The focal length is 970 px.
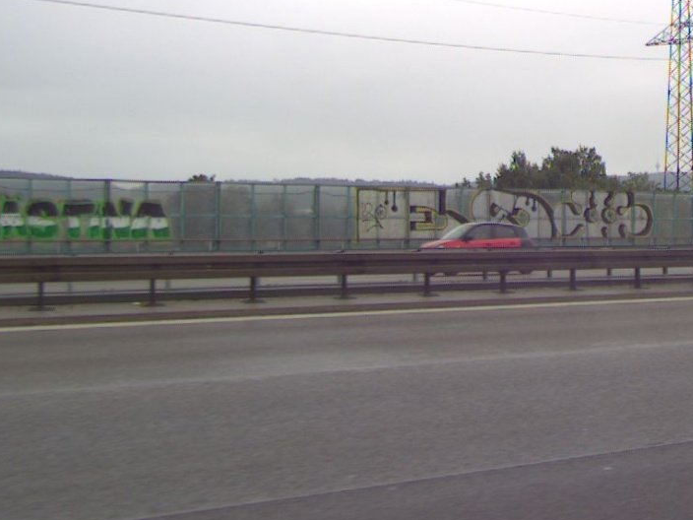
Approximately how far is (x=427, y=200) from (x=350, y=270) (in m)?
21.5

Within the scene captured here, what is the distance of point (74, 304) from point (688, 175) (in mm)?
9451

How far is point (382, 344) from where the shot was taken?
9338 mm

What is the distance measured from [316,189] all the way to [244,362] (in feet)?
89.3

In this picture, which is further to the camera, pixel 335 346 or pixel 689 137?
pixel 335 346

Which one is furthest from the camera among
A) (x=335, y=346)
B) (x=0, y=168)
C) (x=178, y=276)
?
(x=0, y=168)

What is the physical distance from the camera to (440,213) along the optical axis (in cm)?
3697

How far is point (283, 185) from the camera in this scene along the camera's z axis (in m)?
35.0

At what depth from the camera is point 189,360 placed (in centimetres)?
845

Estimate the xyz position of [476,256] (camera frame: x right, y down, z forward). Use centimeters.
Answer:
(205, -4, 1513)

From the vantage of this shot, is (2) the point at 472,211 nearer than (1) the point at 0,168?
No

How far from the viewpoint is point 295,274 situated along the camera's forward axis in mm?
15037

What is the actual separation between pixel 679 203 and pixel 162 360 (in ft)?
17.1

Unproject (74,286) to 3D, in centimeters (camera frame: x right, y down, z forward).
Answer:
(-353, 31, 1395)

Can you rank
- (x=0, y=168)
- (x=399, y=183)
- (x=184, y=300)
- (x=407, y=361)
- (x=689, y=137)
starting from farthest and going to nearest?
(x=399, y=183)
(x=0, y=168)
(x=184, y=300)
(x=407, y=361)
(x=689, y=137)

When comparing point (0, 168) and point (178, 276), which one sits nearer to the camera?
point (178, 276)

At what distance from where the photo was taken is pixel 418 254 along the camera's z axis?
14.6 metres

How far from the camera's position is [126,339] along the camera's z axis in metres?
9.86

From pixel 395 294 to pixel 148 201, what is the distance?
2110 cm

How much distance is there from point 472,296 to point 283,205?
21.8 meters

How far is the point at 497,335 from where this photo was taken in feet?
31.9

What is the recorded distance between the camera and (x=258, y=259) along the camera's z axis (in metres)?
13.9

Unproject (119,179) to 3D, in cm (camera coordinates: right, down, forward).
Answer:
(-713, -253, 3328)
